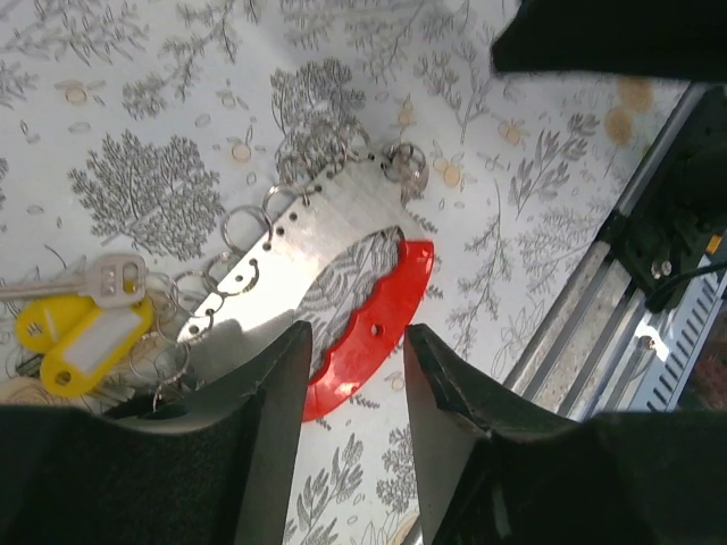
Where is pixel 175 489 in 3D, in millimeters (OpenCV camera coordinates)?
(-23, 25, 52)

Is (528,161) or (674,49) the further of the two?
(528,161)

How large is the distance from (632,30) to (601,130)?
0.207 m

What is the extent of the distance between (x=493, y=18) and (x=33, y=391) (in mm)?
328

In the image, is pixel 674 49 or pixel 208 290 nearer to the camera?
pixel 674 49

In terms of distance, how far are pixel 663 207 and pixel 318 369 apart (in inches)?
11.22

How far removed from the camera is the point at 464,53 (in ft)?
0.909

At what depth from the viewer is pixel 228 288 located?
0.682ft

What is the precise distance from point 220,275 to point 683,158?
0.349 meters

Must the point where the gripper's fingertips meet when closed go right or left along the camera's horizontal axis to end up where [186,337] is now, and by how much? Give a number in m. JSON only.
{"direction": "left", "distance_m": 0.077}

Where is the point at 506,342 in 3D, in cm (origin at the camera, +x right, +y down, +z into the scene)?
(8.6, 3.9, 27.0)

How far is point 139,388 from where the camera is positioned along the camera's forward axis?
0.625 feet

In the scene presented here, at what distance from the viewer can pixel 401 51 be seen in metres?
0.258

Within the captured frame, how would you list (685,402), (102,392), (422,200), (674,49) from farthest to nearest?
(685,402) > (422,200) > (102,392) > (674,49)

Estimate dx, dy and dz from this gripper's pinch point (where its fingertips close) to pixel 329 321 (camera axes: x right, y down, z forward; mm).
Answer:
(-15, 4, 78)

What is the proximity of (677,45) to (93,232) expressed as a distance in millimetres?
226

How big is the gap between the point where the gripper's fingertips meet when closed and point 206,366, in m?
0.090

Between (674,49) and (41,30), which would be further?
(41,30)

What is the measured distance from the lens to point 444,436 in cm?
8.1

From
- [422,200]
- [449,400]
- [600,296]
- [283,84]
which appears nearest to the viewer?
[449,400]

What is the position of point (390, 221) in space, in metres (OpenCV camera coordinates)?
(0.013, -0.031, 0.245)

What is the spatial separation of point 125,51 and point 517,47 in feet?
0.562

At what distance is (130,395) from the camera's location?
18.9cm

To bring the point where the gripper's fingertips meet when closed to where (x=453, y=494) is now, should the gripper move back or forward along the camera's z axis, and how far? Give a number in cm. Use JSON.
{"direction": "back", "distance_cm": 7.7}

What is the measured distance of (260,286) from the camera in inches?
8.42

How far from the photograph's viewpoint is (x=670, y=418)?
0.033 metres

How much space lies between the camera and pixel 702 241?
342 millimetres
